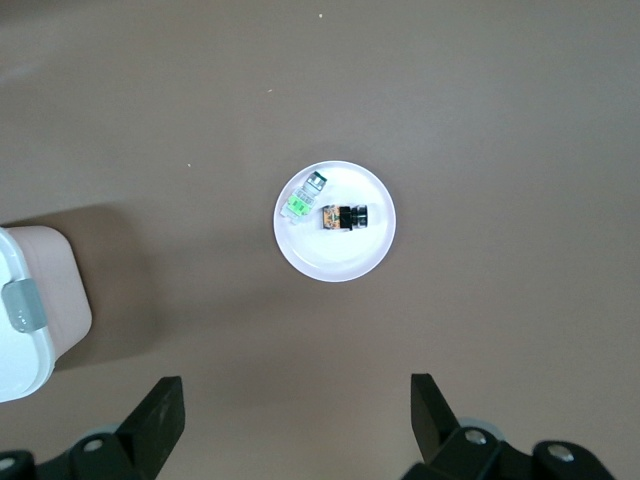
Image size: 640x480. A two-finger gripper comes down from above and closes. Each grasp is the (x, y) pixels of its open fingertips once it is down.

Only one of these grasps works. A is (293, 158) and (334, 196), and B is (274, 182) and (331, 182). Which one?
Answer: A

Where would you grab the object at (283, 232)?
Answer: [[307, 160], [312, 218]]

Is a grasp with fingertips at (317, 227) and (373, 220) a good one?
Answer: Yes

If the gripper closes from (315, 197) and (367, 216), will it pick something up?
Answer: No

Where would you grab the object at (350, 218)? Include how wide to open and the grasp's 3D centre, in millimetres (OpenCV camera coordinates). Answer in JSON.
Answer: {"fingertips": [[345, 198], [345, 234]], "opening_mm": 56, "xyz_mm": [35, -38, 593]}

